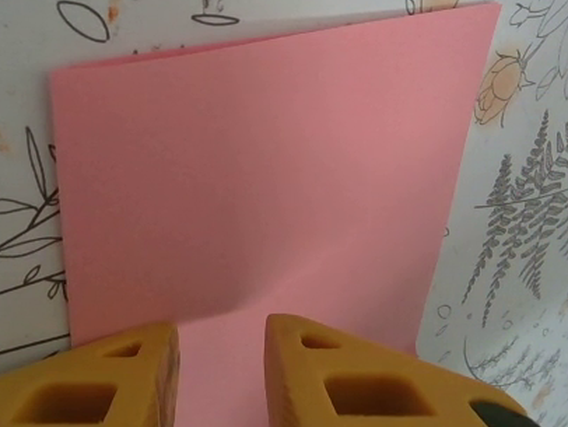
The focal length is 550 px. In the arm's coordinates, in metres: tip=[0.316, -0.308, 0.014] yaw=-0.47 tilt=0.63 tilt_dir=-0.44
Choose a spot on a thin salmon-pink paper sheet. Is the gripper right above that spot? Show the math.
Thin salmon-pink paper sheet: pixel (252, 179)
Going straight down, the gripper lands at: (207, 332)
Offset right in the picture ≈ 0.008 m
Offset up in the picture ≈ 0.028 m
Picture right, in the arm's axes = (cos(yaw), sin(yaw)) = (cos(-0.47), sin(-0.47)) = (0.892, -0.453)
Picture up, in the arm's axes = (-sin(yaw), cos(yaw)) = (0.453, 0.892)
Move = offset right × picture right + offset up × picture up = 0.008 × (0.892, -0.453) + 0.028 × (0.453, 0.892) = (0.020, 0.021) m
Target = tip + move = (0.316, -0.308) + (0.020, 0.021) = (0.336, -0.287) m
Distance to move = √(0.020² + 0.021²) = 0.029 m
Lined up (within 0.02 m)? 0.029 ≥ 0.02, so no
